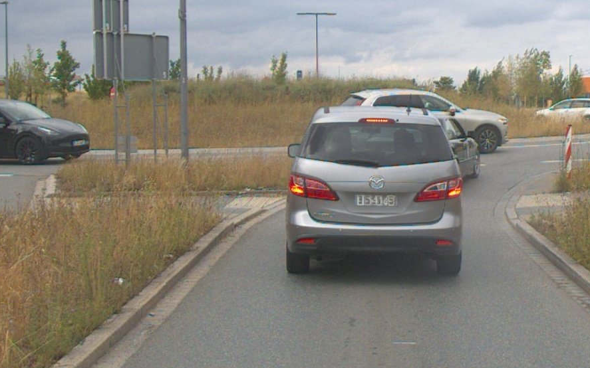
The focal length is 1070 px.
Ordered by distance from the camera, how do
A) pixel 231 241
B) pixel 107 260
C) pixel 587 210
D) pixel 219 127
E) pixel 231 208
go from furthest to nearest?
pixel 219 127, pixel 231 208, pixel 231 241, pixel 587 210, pixel 107 260

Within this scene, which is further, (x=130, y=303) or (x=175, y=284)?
(x=175, y=284)

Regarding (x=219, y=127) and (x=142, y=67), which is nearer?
(x=142, y=67)

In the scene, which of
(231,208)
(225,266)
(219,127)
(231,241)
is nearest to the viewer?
(225,266)

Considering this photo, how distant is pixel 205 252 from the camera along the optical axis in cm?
1166

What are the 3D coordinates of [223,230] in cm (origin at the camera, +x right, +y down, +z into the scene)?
(-87, 53, 1330)

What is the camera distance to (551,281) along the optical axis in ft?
33.5

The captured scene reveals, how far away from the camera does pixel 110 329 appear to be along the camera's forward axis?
25.0ft

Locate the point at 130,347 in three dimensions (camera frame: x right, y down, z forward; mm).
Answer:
(-1114, 1062, 7506)

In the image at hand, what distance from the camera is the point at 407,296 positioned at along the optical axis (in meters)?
9.49

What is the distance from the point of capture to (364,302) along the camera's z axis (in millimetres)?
9567

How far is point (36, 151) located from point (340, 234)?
63.6 ft

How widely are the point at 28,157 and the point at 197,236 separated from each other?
1697 centimetres

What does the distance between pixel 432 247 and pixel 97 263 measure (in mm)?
3167

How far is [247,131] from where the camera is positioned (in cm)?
3405

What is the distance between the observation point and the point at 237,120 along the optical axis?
35.3 m

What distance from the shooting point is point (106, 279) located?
8.42 meters

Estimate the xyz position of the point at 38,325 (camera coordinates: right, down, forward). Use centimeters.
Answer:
(-162, 85, 706)

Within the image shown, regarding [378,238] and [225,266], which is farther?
[225,266]

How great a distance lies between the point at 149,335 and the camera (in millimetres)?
7899

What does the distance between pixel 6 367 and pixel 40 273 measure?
2.17 m

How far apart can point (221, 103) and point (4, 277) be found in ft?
98.9

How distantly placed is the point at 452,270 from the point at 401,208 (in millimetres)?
771
